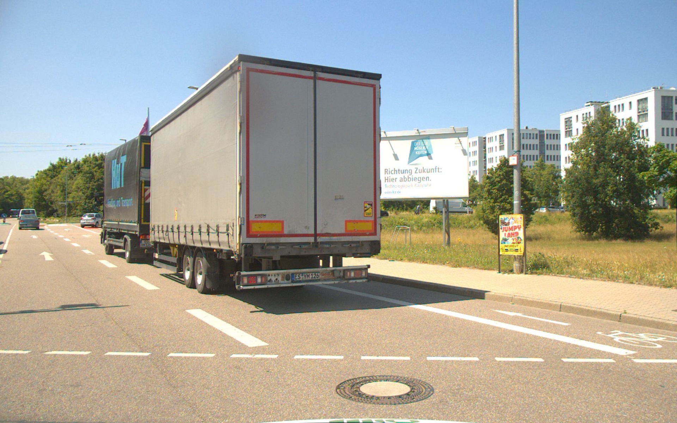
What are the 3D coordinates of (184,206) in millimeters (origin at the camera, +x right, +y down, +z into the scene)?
(-3291, -35, 11713)

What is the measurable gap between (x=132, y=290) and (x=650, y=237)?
2327 inches

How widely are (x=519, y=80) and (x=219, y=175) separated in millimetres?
7133

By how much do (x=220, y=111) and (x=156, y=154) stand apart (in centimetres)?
582

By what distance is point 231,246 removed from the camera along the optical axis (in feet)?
28.9

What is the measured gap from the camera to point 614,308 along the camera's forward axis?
8.29 metres

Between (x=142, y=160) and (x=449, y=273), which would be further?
(x=142, y=160)

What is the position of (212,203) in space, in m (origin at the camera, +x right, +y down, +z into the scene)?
(-2.31, -0.07, 10.04)

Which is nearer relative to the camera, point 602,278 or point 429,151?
point 602,278

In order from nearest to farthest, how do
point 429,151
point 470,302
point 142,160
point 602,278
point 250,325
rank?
point 250,325 → point 470,302 → point 602,278 → point 142,160 → point 429,151

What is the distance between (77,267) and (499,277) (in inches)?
494

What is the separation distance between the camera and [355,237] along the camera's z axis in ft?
29.8

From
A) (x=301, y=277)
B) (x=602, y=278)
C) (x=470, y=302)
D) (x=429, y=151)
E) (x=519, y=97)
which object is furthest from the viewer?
(x=429, y=151)

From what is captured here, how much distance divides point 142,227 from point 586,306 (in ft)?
40.1

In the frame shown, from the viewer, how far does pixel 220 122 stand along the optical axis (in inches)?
378

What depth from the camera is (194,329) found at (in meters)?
7.63

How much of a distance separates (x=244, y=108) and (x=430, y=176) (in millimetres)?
27240

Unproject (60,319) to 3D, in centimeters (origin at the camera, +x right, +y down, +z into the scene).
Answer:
(-419, 156, 841)

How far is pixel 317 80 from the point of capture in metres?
8.84

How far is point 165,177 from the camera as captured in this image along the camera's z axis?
13.4 meters

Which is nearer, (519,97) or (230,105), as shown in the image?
(230,105)

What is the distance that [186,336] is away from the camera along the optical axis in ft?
23.7

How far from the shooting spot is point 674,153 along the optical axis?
28267 mm
